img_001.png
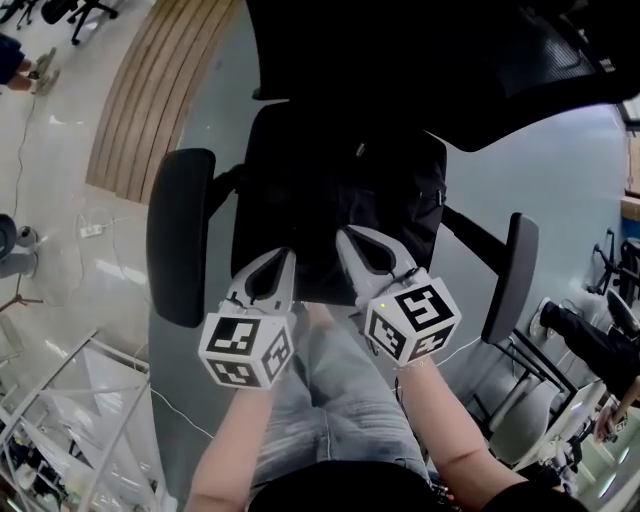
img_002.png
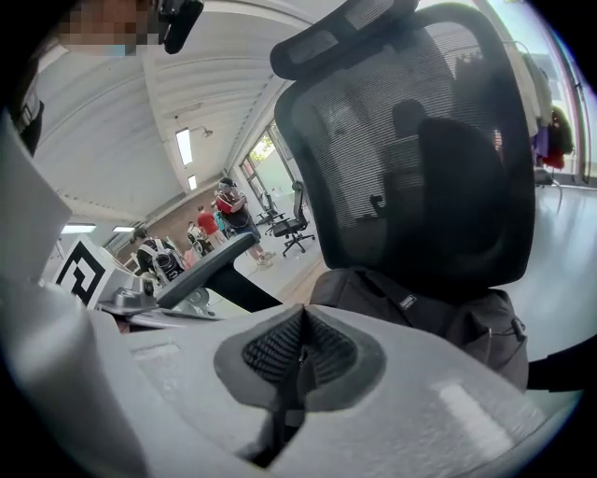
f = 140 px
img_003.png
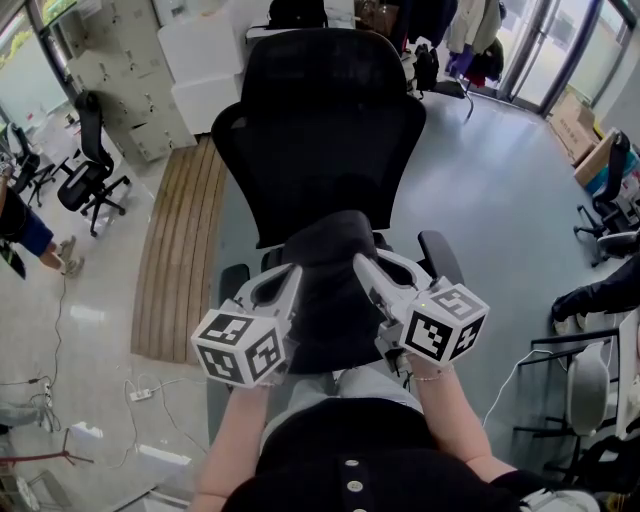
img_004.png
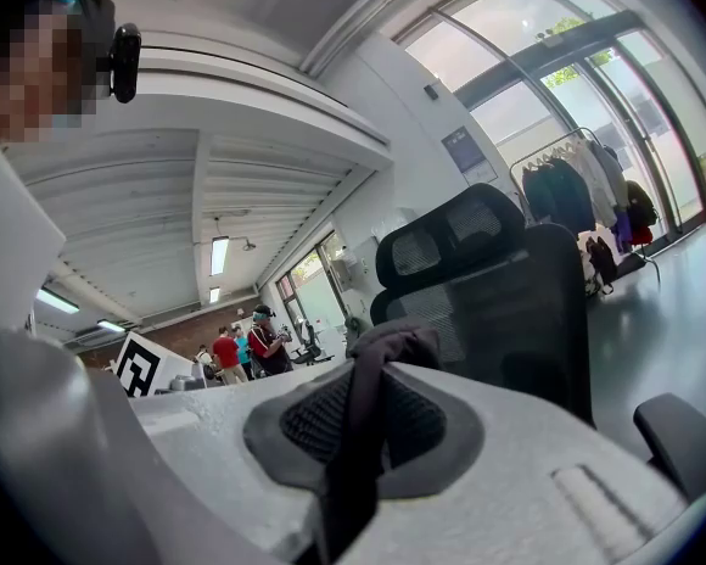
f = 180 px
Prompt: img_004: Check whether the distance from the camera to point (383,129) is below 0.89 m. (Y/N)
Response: N

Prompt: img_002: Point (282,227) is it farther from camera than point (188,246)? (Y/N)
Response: N

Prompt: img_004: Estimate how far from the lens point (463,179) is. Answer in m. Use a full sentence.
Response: The camera sees point (463,179) at a depth of 1.53 m.

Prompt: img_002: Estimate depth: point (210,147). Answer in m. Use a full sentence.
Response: The estimated depth of point (210,147) from the camera is 2.93 m.

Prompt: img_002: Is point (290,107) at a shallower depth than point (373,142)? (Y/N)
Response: N

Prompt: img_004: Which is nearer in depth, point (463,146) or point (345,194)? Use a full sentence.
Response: Depth-wise, of point (463,146) and point (345,194), the nearer is point (463,146).

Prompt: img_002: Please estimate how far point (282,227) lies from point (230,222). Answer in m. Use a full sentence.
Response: The direct distance between point (282,227) and point (230,222) works out to 0.84 m.

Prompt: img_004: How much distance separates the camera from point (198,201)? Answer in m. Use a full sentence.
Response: The z-distance from the camera to point (198,201) is 1.38 m.

